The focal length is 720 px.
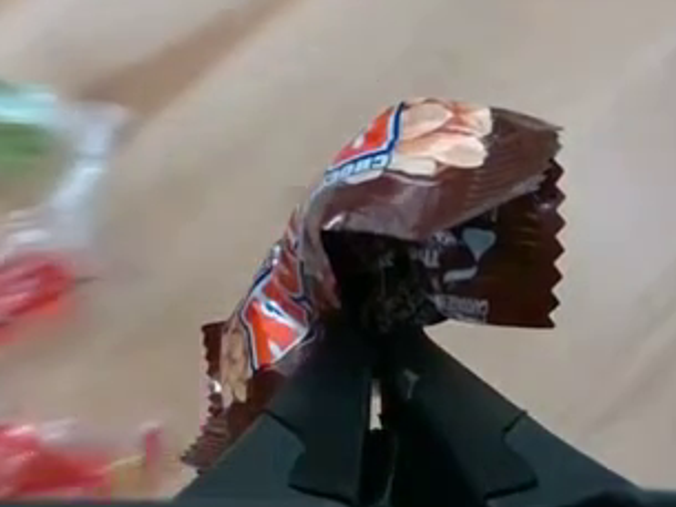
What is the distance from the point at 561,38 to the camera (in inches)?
8.83

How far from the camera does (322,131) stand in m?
0.22

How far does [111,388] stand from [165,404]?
0.02 m

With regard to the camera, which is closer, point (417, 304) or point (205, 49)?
point (417, 304)

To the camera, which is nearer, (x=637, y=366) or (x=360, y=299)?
(x=360, y=299)

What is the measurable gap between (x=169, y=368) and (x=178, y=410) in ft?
0.04

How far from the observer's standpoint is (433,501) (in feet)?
0.25

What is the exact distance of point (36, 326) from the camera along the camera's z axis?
0.682 feet

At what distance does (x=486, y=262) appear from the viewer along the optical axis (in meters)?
0.11

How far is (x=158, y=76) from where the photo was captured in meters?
0.21

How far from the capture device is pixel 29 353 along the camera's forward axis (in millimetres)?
207

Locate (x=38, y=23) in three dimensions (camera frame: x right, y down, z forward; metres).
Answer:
(-0.091, -0.070, 0.213)

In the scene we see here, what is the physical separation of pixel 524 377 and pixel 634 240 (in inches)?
2.13

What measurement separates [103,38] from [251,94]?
4.8 centimetres

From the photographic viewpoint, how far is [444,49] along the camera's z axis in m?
0.22

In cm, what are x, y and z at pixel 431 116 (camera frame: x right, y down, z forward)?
(1.4, -2.1, 10.9)

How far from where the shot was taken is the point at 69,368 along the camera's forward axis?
208mm

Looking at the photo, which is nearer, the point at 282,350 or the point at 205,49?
the point at 282,350

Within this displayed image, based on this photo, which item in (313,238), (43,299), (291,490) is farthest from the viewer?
(43,299)

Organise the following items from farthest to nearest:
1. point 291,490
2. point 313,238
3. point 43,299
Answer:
point 43,299 → point 313,238 → point 291,490

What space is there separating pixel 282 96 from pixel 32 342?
4.10 inches

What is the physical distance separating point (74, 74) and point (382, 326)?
155 mm

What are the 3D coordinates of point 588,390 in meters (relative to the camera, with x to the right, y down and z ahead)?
(0.074, 0.041, 0.218)
